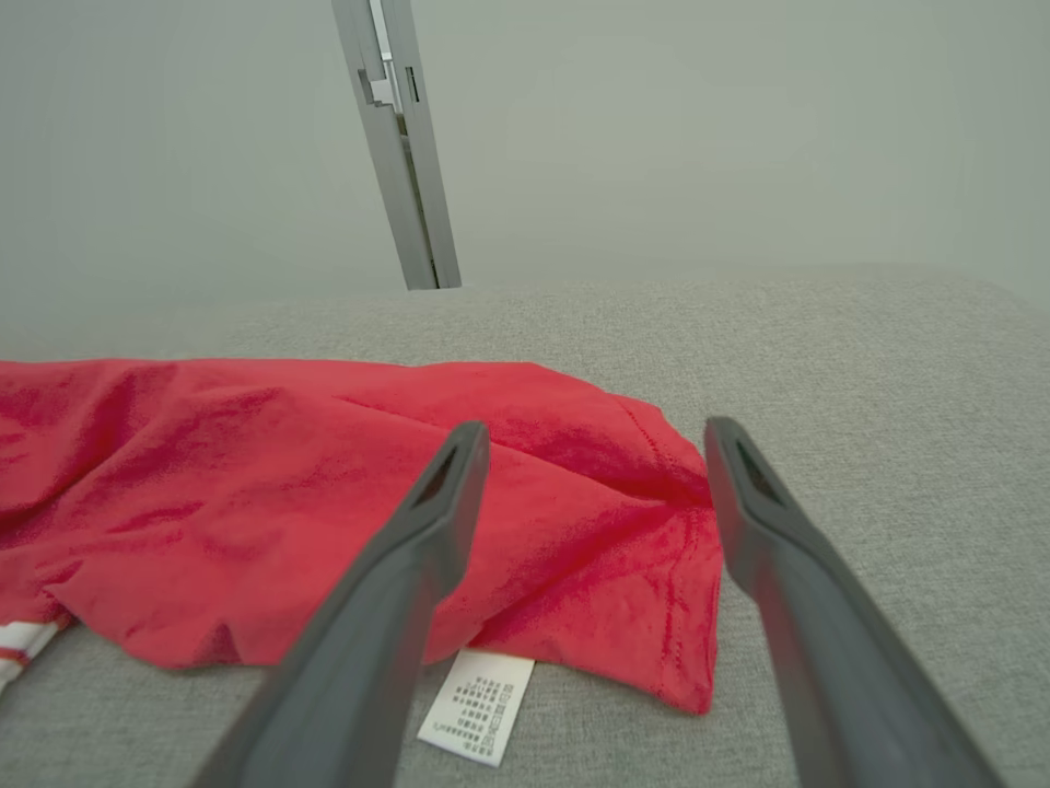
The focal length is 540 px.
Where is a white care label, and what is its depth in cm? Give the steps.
Pixel: (476, 706)
Opposite edges: (440, 688), (517, 715)
Apparent size = sqrt((517 - 440)^2 + (715 - 688)^2) = 82 px
True size: about 2.6 cm
Depth = focal length * true size / apparent size = 540 * 2.6 / 82 = 17.1 cm
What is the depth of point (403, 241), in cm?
70.5
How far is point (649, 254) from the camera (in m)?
0.721
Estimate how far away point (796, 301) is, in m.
0.379
